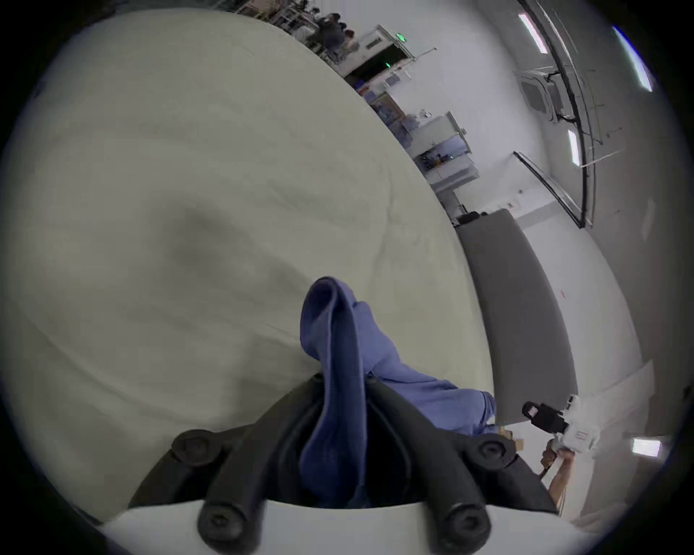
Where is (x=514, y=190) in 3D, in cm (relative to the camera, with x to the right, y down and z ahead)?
(697.2, -366.8, 612.8)

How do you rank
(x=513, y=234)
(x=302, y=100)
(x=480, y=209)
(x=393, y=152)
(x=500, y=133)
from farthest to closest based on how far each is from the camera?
(x=480, y=209) > (x=500, y=133) > (x=513, y=234) > (x=393, y=152) > (x=302, y=100)

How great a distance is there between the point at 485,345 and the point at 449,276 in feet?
2.016

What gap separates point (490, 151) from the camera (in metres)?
5.288

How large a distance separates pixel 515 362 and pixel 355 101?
57.83 inches

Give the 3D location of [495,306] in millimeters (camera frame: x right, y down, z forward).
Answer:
(910, 176, 1045)

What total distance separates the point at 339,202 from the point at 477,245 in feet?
4.867

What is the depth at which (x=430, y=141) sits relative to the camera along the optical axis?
5.658 metres

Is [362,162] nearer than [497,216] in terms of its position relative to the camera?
Yes

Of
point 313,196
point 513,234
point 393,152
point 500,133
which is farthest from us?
point 500,133

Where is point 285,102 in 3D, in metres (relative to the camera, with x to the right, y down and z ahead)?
(-0.093, -0.268, 0.227)

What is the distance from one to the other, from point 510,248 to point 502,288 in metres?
0.314

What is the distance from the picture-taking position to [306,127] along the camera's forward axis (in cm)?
24.5

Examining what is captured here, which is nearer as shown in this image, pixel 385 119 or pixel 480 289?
pixel 480 289

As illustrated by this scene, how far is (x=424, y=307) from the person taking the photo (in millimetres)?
335

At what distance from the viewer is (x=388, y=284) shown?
10.10 inches

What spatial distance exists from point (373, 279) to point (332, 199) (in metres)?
0.104

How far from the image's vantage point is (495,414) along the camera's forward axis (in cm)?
72.1

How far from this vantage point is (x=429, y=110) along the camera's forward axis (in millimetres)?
4713

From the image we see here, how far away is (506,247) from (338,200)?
1.448 meters

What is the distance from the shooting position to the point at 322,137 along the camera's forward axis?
0.268m

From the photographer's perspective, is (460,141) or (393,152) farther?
(460,141)

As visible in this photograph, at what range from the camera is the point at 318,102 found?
329mm
